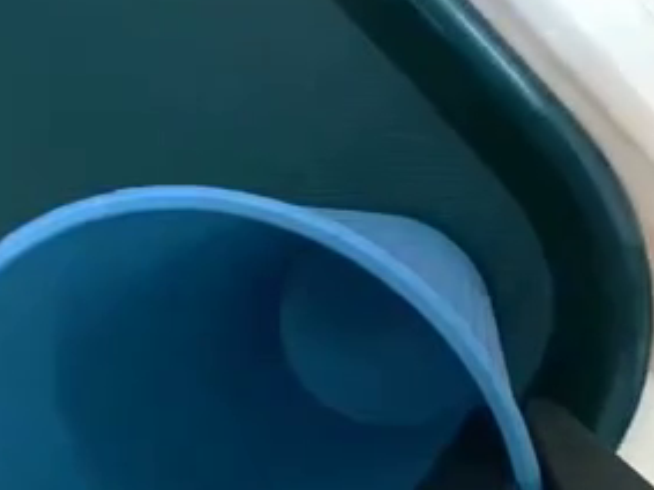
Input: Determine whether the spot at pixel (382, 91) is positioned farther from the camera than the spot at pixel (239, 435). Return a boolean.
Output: true
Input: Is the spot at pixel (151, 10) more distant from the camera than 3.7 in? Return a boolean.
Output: true
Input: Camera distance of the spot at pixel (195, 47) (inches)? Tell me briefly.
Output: The range from the camera to the spot at pixel (195, 47) is 8.0 in.
